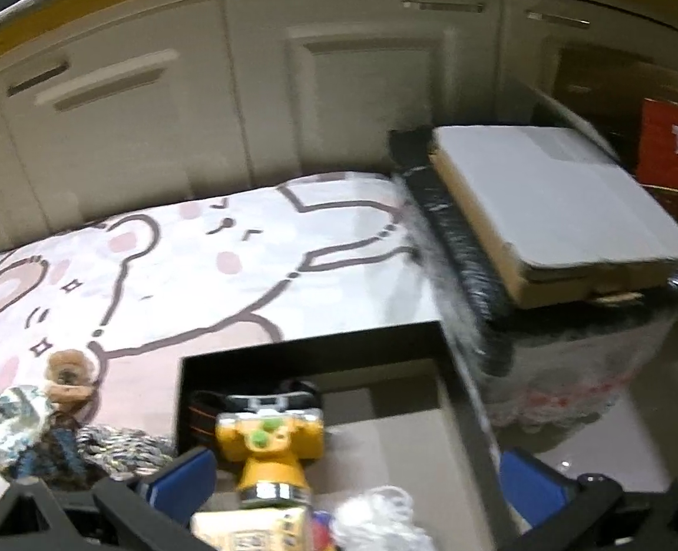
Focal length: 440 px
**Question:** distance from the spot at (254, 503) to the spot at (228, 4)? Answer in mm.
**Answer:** 539

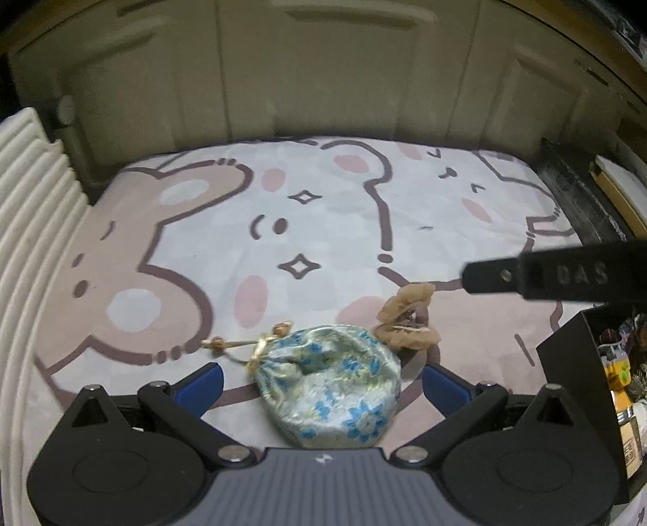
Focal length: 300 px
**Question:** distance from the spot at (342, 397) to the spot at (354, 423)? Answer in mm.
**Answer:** 18

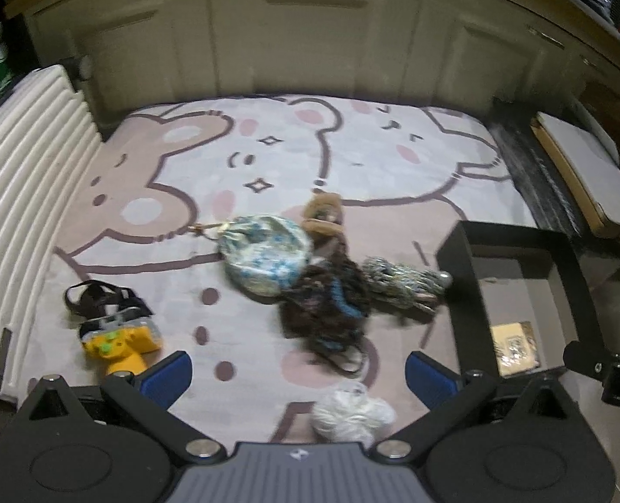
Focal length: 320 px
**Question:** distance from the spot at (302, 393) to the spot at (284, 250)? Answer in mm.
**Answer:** 139

